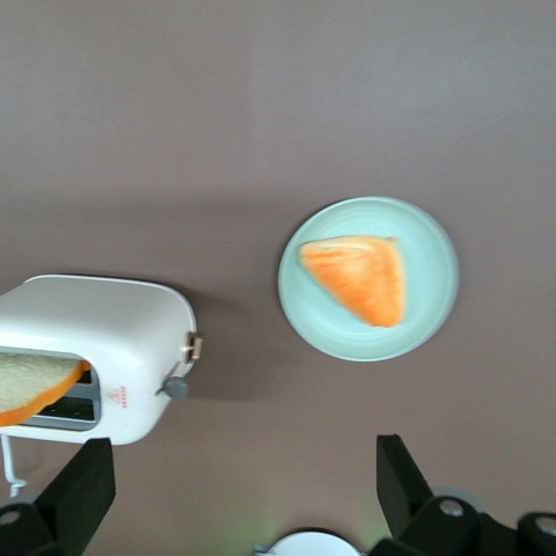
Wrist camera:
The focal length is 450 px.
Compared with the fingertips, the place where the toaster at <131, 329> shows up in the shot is higher.
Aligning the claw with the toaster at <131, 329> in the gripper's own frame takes 5.3in left and 1.3in down.
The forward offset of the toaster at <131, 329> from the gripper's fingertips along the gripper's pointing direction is 11.1in.
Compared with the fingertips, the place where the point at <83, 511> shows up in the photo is lower.
